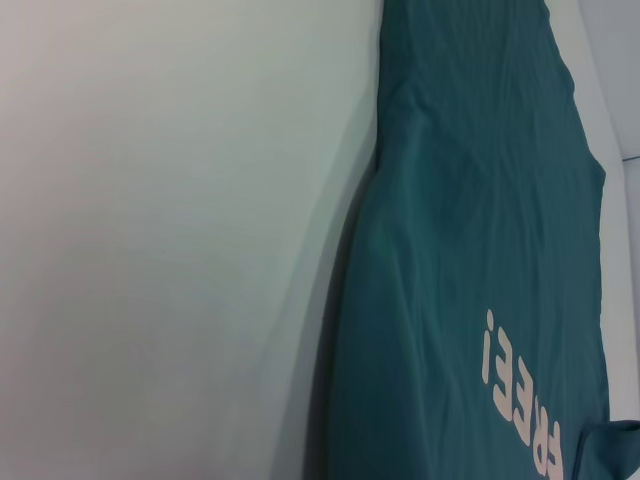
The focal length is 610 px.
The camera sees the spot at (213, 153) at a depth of 18.6 cm.
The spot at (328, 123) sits 24.9 cm from the camera.
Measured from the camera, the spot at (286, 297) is 20.7 cm away.
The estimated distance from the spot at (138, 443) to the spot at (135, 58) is 9.8 cm.
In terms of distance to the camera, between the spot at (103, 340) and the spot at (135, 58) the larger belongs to the spot at (135, 58).
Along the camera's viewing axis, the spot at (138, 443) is 14.6 cm out.
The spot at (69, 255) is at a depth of 13.7 cm.
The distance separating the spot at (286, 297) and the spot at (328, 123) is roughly 8.1 cm.
